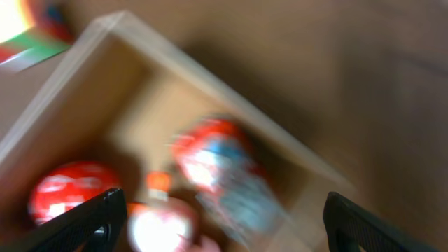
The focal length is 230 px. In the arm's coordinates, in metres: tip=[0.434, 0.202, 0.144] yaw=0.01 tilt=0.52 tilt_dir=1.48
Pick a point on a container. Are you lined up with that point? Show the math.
Container: at (128, 91)
Going straight down, the gripper lands at: (216, 180)
Offset right in the image ≈ -0.088 m
Offset up in the image ≈ 0.080 m
Image right, in the arm's axes = (cos(yaw), sin(yaw)) = (cos(0.01), sin(0.01)) = (1.000, 0.010)
Image up, in the arm's axes = (-sin(yaw), cos(yaw)) = (-0.010, 1.000)
Move = offset right · image right + offset up · image up = -0.088 · (1.000, 0.010) + 0.080 · (-0.010, 1.000) = (-0.089, 0.079) m
Target = tip + move = (0.434, 0.202) + (-0.089, 0.079) = (0.345, 0.281) m
Length of the move = √((-0.089)² + 0.079²) = 0.119 m
Lined up (within 0.02 m)? 0.119 ≥ 0.02, so no
